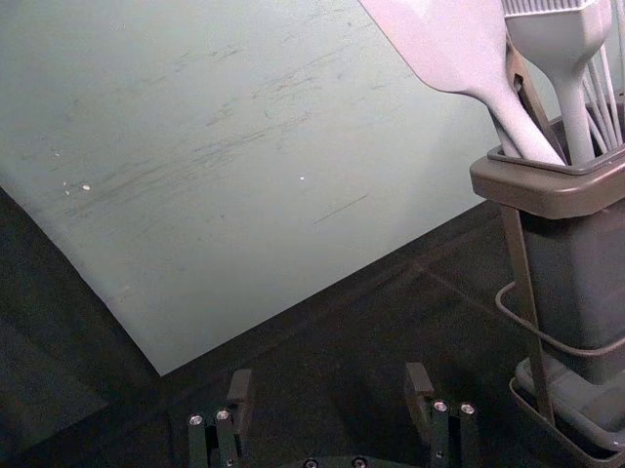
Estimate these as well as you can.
Measured in 3D, the distance from pixel (565,221) to pixel (484,54) is 72 millimeters.
The real-world distance between pixel (583,98) and pixel (575,430) is approximately 189 millimeters.
The picture puts pixel (583,98) at a depth of 144 millimeters.
The estimated depth of pixel (575,430) from the camera is 220 millimeters.
The distance between the lens and pixel (117,146) is 595 millimeters.
The distance of pixel (423,135) from pixel (117,146) is about 550 millimeters.
Between pixel (248,268) and pixel (484,54), the one more in the foreground is pixel (484,54).
